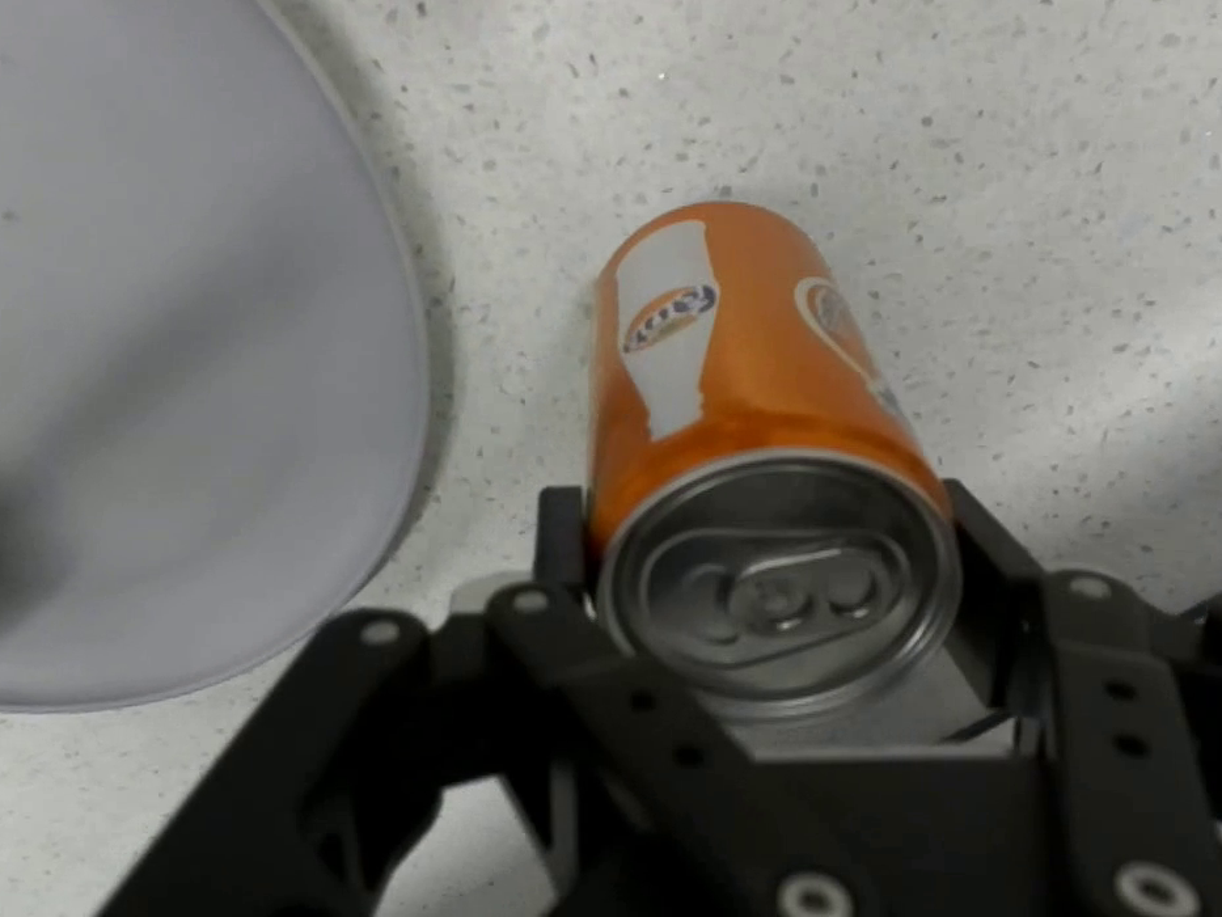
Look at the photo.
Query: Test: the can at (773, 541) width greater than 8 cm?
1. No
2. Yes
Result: 1
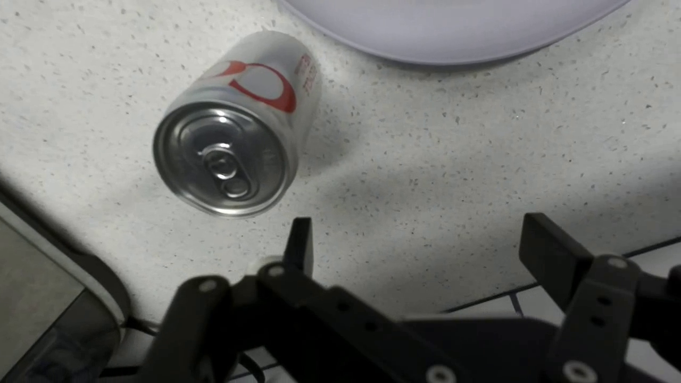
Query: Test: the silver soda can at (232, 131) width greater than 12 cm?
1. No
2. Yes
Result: 1
